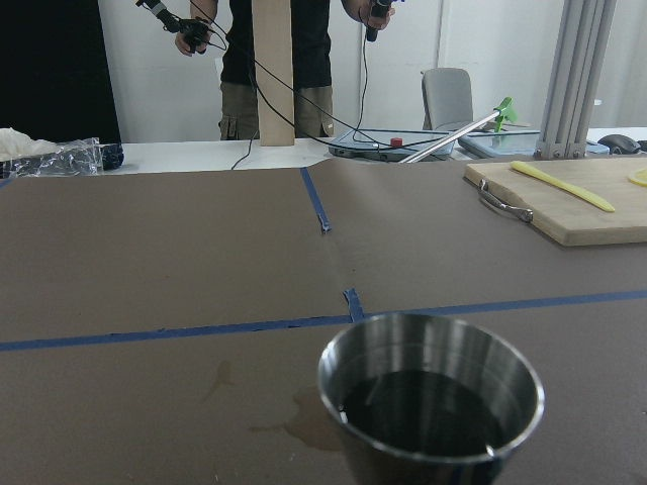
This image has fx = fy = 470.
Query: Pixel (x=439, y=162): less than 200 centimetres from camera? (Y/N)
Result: Y
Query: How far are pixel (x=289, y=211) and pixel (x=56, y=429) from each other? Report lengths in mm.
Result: 328
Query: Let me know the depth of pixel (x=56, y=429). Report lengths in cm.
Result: 24.0
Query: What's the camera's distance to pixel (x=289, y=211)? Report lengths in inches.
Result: 20.6
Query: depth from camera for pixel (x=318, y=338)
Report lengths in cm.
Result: 31.1
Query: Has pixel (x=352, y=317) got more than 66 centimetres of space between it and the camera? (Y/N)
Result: N
